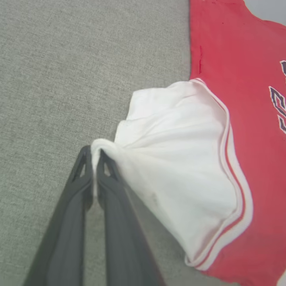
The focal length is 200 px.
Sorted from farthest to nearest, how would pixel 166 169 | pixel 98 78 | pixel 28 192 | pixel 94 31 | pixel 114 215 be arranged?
pixel 94 31 → pixel 98 78 → pixel 166 169 → pixel 28 192 → pixel 114 215

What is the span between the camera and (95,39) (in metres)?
0.187

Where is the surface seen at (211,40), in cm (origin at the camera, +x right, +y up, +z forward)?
(8.6, 13.1, 26.2)

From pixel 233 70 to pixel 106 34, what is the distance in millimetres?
156

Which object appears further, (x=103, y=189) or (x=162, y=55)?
(x=162, y=55)

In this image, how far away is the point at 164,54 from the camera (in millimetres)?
214

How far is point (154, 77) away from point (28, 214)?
6.30 inches

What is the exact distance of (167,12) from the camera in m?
0.266

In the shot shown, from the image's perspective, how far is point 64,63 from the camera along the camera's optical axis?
0.530ft

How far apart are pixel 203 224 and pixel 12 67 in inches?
7.58

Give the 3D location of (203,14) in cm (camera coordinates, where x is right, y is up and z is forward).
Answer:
(8.6, 18.4, 28.9)

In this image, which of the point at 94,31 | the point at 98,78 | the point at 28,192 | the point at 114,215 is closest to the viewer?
the point at 114,215

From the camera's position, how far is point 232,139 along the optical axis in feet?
0.641

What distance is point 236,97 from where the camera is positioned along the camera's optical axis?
0.228 meters

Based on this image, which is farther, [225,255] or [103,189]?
[225,255]

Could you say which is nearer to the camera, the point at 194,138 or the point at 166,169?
the point at 166,169

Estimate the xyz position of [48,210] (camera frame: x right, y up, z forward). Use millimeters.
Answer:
(-62, -45, 122)

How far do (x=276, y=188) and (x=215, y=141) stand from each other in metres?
0.070

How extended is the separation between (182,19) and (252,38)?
0.117 m

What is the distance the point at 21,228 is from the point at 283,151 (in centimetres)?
24.2

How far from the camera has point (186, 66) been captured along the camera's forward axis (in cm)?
21.9

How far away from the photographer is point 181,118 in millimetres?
175

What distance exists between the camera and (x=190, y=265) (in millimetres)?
148
